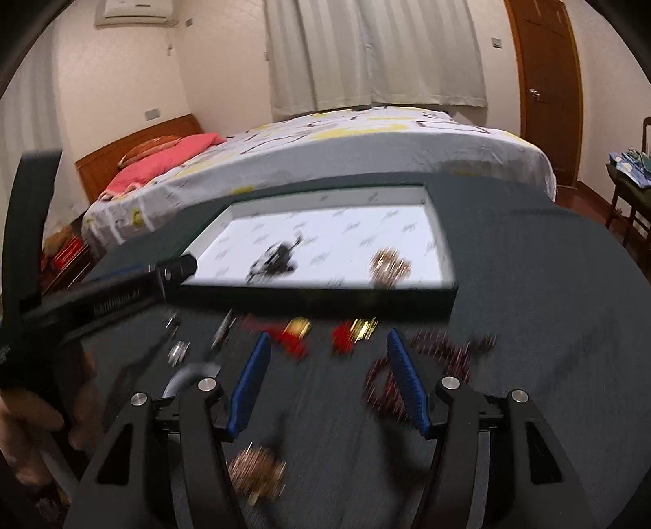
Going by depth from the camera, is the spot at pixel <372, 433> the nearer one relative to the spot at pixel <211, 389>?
No.

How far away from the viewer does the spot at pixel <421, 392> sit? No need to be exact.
72 mm.

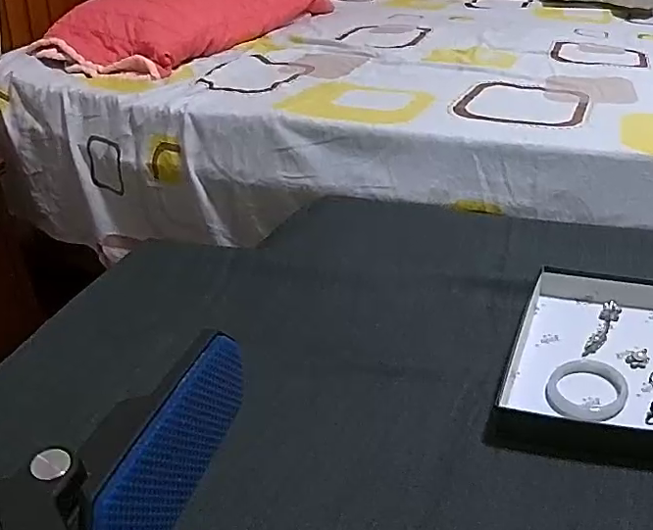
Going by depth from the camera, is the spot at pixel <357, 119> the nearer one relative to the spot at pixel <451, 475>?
No.

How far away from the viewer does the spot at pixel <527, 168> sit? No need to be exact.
790 mm.

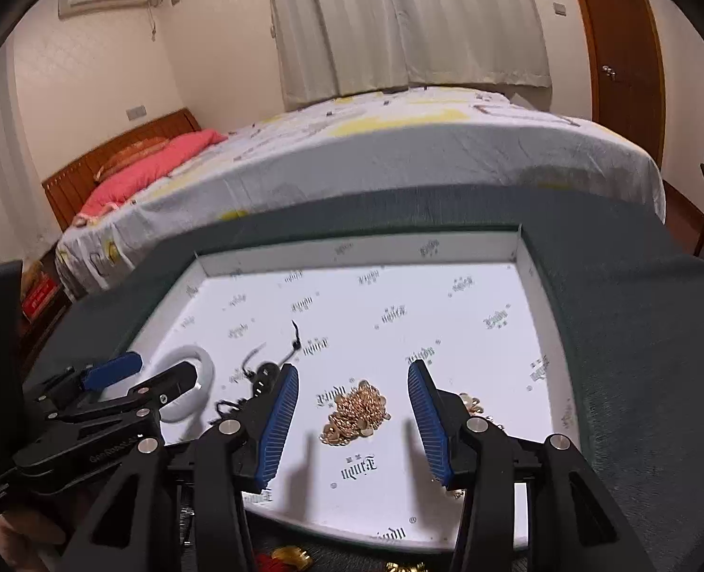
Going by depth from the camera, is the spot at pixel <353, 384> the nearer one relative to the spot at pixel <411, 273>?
Yes.

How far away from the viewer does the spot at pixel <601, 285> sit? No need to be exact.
172 mm.

